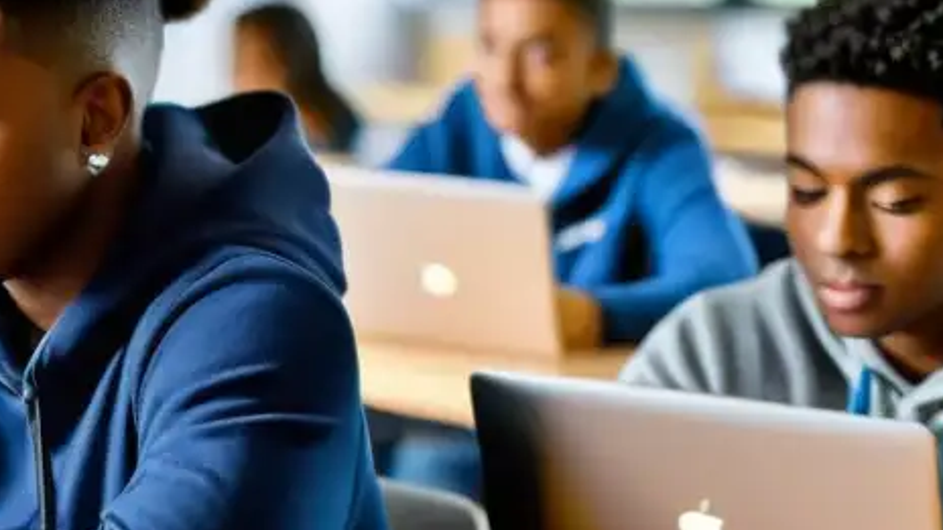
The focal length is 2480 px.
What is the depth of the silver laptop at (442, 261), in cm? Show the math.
Endpoints: (343, 258), (551, 258)
Actual size ~ 28.5 cm
Size in the image = 551 - 343 = 208 px
Depth = focal length * actual size / size in the image = 2480 * 28.5 / 208 = 339.8 cm
